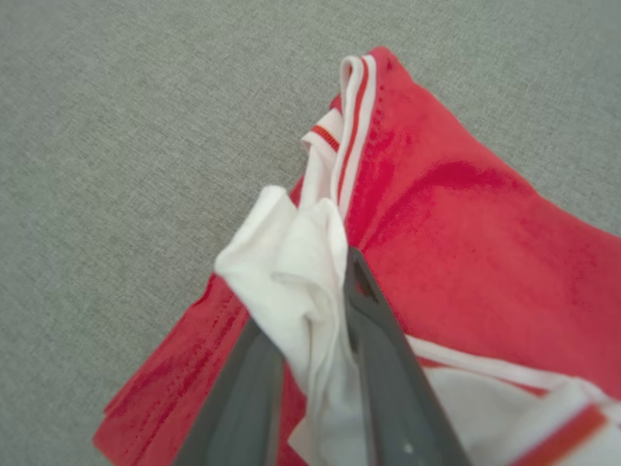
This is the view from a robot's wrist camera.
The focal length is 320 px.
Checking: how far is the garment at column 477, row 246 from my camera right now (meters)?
0.115 m
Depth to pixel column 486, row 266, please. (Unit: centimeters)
11.4 cm
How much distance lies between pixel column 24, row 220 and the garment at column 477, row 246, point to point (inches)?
7.6 in
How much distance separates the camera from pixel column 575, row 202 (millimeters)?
141 mm
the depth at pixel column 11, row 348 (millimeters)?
129 mm
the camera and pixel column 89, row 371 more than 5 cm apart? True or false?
True
